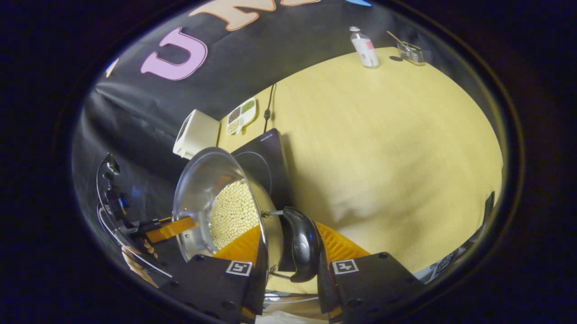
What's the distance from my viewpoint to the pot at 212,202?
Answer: Roughly 0.260 m from the viewpoint.
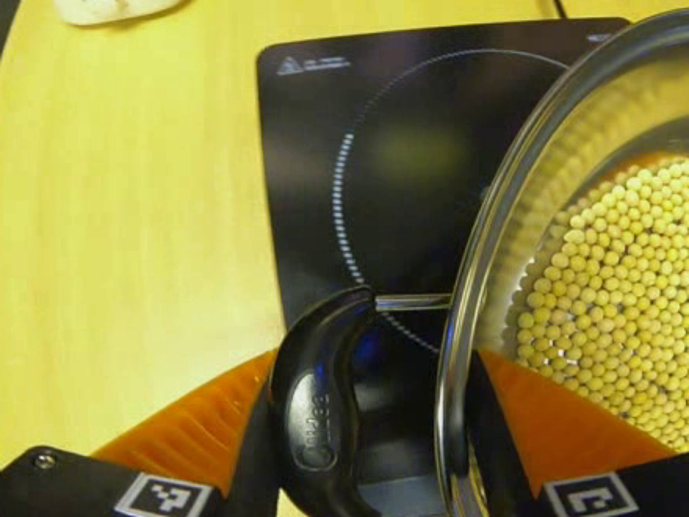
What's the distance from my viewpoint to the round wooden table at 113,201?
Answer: Roughly 0.297 m from the viewpoint.
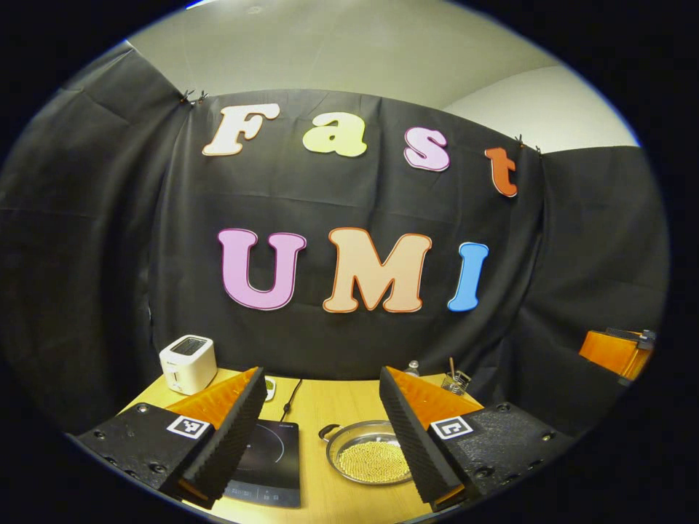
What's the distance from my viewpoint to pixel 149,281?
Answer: Roughly 0.642 m from the viewpoint.
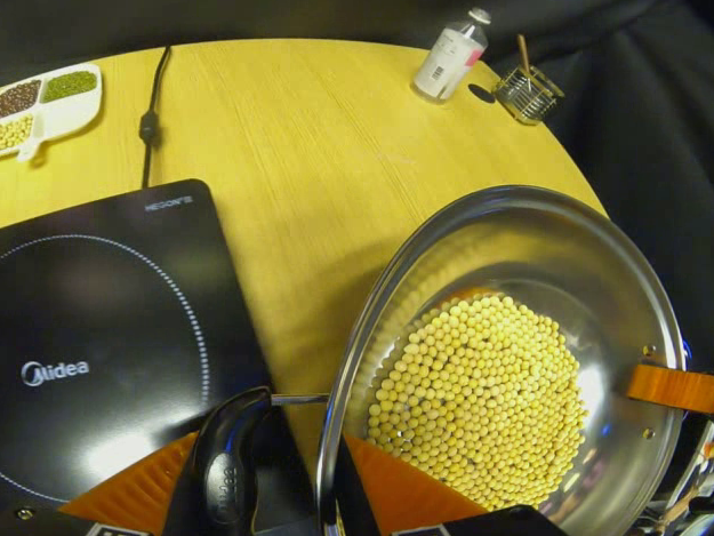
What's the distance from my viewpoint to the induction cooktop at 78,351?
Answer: Roughly 0.167 m from the viewpoint.
